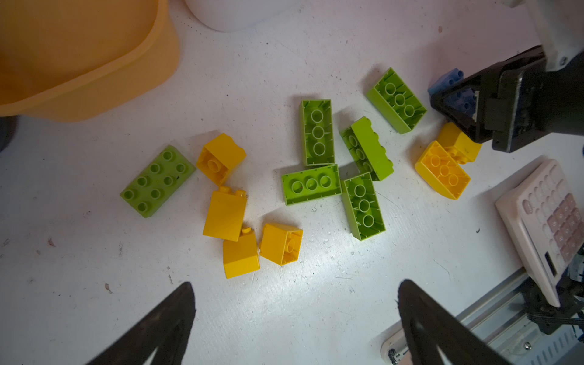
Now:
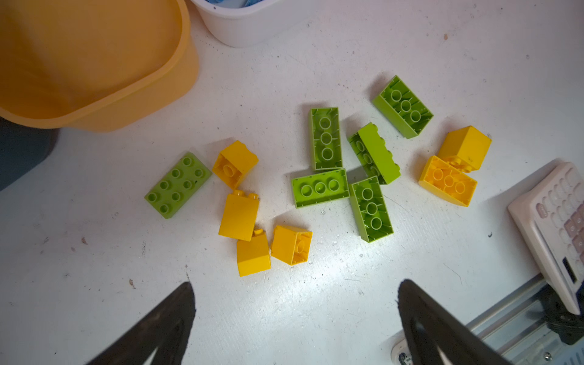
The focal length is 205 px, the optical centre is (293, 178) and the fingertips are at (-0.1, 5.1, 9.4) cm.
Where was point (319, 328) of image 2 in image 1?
[309, 327]
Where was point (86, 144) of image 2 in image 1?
[51, 135]
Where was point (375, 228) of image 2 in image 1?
[367, 225]
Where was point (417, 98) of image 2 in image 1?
[411, 92]
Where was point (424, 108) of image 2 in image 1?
[418, 103]
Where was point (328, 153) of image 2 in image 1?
[320, 148]
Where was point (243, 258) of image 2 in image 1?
[230, 259]
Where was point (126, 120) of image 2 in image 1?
[96, 109]
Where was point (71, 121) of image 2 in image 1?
[30, 107]
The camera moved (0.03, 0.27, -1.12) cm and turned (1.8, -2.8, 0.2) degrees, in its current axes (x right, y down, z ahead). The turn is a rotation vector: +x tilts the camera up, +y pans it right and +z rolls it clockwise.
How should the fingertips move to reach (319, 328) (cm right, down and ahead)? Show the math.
Same point in image 1: (309, 327)
Lens distortion: small
Without the rotation = (309, 327) rotated by (-1.8, 2.8, -0.2) degrees = (320, 338)
Disparity in y = 338 - 328 = 10 px
Pixels from centre = 338 - 178 = 160 px
Depth = (focal length * move down - pixels from centre * move ahead) / disparity = (205 * 0.27 - 160 * (-1.12)) / 10 = (55.35 - (-179.2)) / 10 = 234.55 / 10 = 23.5 cm
Right of the camera: about 2.9 cm
Down from the camera: about 16.2 cm
From the fingertips = (right, down, depth) - fingertips = (2.9, 16.2, 23.5) - (-0.1, 5.1, 9.4) = (3.0, 11.1, 14.1) cm
Would the fingertips close on that exact spot? no
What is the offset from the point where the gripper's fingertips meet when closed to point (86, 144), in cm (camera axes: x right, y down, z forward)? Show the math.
Same point in image 1: (51, 135)
Lens distortion: small
Without the rotation = (51, 135) rotated by (-1.8, 2.8, -0.2) degrees = (75, 145)
Disparity in x = 75 - 86 = -11 px
Pixels from centre = 75 - 293 = -218 px
Depth = (focal length * move right - pixels from centre * move ahead) / disparity = (205 * 0.03 - (-218) * (-1.12)) / (-11) = (6.15 - 244.16) / (-11) = -238.01 / (-11) = 21.6 cm
Right of the camera: about -22.0 cm
Down from the camera: about -3.4 cm
From the fingertips = (right, down, depth) - fingertips = (-22.0, -3.4, 21.6) - (-0.1, 5.1, 9.4) = (-21.9, -8.5, 12.2) cm
Would the fingertips close on that exact spot? no
